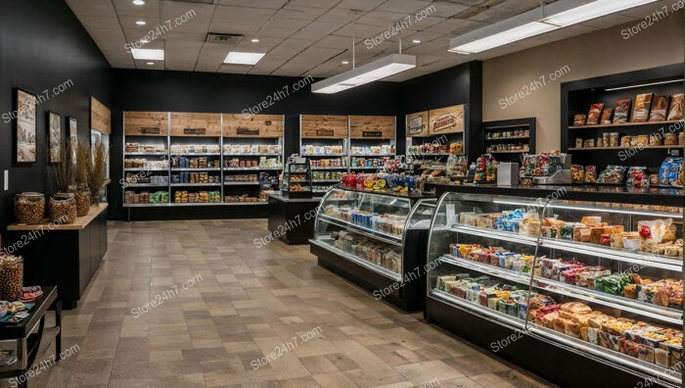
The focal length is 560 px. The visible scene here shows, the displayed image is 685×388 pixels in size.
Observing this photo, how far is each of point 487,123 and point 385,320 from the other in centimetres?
649

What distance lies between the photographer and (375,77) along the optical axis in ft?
27.8

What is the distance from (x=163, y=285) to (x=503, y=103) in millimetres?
6841

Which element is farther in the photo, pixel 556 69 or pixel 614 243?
pixel 556 69

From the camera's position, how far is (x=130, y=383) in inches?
141

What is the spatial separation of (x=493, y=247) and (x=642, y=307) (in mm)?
1513

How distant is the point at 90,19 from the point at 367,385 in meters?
6.78

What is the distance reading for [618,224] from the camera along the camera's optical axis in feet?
12.0

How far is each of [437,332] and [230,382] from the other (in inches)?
73.8

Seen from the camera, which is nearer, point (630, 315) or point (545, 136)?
point (630, 315)

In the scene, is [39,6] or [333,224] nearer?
[39,6]

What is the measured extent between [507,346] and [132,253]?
6.25 m

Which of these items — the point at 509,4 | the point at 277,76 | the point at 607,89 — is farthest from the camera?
the point at 277,76

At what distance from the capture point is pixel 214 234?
1059 cm

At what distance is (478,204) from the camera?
487 cm

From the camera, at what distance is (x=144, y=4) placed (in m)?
7.08

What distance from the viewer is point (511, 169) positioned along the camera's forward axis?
4.66m

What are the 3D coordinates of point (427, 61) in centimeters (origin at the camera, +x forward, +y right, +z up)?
(1101, 167, 261)

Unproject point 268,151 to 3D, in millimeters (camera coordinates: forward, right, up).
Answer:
(13406, -1772, 1021)

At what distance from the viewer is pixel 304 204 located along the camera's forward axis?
9633 millimetres

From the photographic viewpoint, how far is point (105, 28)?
847 cm

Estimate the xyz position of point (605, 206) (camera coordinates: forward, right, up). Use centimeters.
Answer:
(348, 164, -8)

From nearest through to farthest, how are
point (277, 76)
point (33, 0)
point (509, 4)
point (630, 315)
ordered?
point (630, 315), point (33, 0), point (509, 4), point (277, 76)
